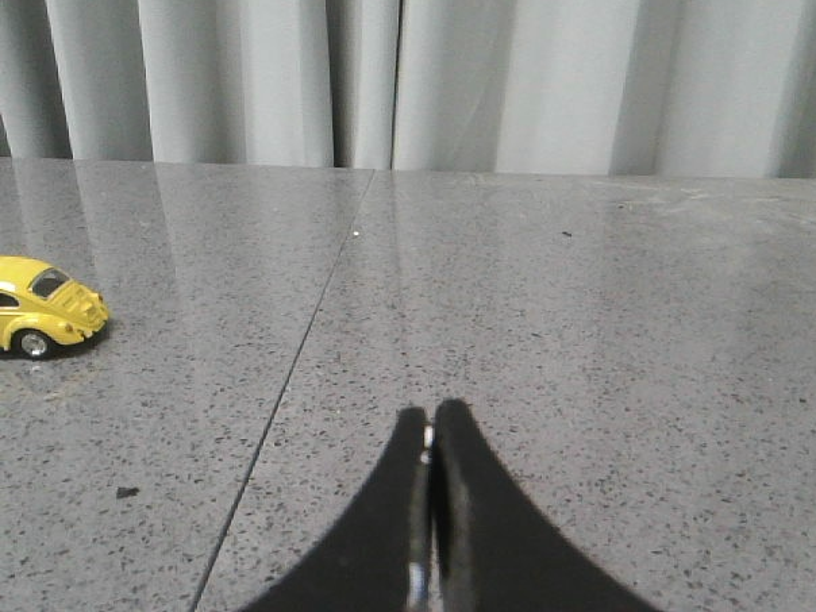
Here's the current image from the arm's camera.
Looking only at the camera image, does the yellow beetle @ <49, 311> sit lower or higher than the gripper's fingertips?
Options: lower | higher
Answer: higher
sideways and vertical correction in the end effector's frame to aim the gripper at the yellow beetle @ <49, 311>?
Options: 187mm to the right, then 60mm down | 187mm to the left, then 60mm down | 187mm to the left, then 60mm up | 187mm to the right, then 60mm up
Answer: 187mm to the left, then 60mm down
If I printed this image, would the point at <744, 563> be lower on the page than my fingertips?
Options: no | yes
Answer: yes
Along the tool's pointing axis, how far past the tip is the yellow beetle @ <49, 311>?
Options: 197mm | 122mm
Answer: 197mm
